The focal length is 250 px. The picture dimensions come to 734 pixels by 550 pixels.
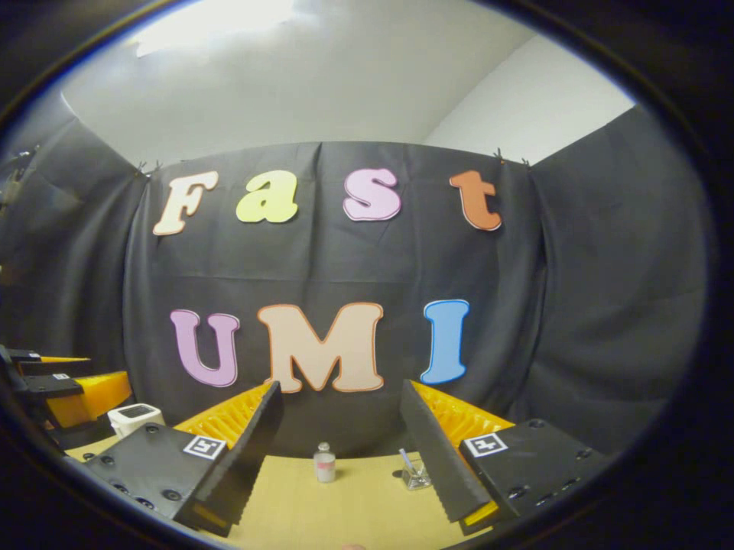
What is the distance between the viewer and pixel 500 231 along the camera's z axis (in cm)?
82.9

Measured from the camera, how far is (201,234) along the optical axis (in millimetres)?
712

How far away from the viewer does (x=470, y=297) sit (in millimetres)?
758

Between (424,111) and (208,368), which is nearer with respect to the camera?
(208,368)

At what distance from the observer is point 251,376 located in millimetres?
648

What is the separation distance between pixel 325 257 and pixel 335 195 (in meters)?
0.250

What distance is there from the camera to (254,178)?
2.564 feet

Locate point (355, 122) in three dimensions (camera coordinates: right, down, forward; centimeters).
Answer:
(-7.6, -180.2, 212.5)

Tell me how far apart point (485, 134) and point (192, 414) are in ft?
8.326

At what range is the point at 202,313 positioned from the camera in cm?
66.3

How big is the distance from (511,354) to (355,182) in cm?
87.9

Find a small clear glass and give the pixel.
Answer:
(414, 476)

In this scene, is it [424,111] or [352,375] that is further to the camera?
[424,111]

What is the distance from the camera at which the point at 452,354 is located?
28.15 inches

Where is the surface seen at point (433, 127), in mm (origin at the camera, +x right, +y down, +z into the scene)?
(789, -1879, 2251)

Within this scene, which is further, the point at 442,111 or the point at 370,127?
the point at 370,127

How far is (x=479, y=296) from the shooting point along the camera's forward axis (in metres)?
0.764

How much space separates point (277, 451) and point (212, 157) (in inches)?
52.90
